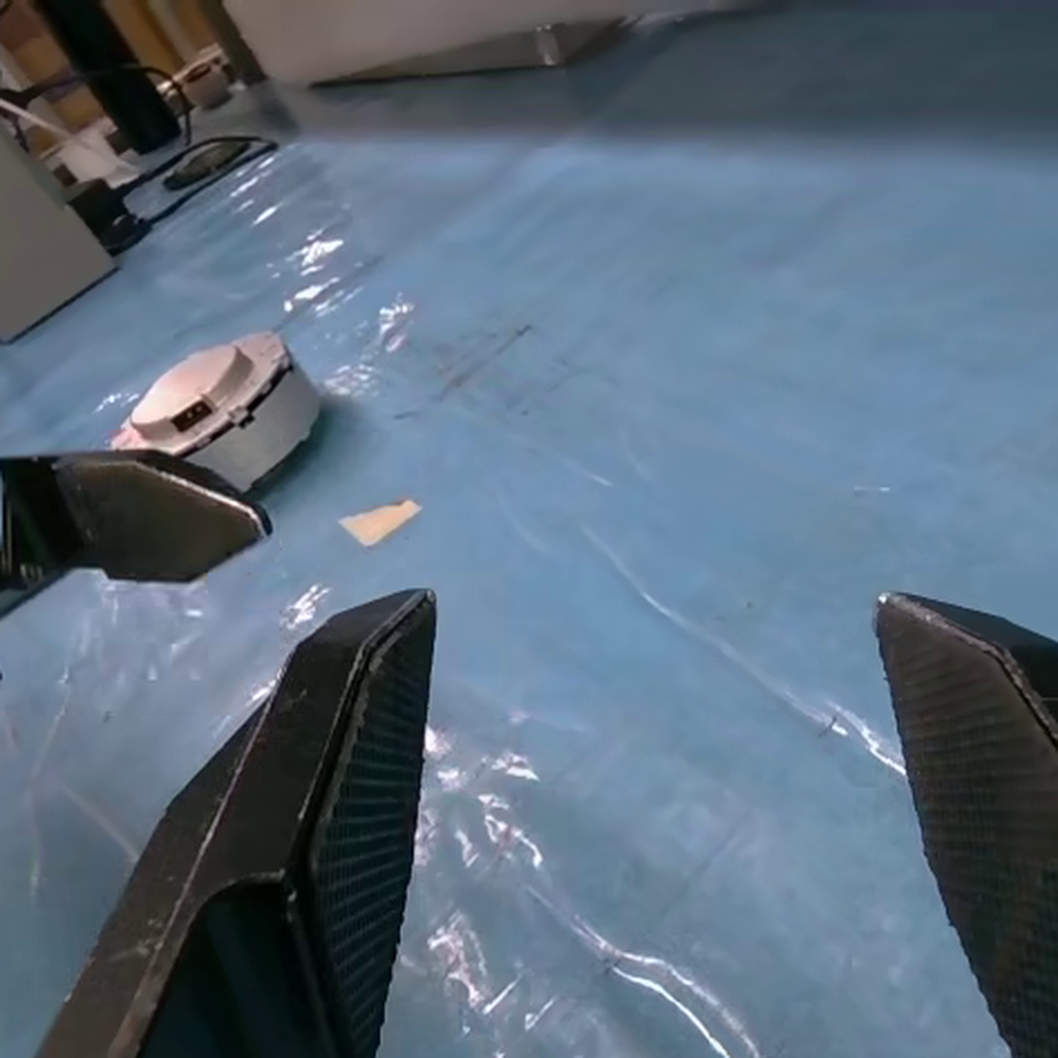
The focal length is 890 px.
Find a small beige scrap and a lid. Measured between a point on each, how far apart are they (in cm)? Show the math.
Small beige scrap: at (381, 522), depth ~ 32.2 cm
Lid: at (204, 383), depth ~ 37.4 cm
Difference in the image plane ~ 10.4 cm
Depth difference = 37.4 - 32.2 = 5.2 cm
Distance = sqrt(difference in the image plane**2 + depth difference**2) = sqrt(10.4**2 + 5.2**2) = 11.6 cm
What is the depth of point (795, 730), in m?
0.196
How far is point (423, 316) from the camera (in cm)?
44.5
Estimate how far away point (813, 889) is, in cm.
16.8
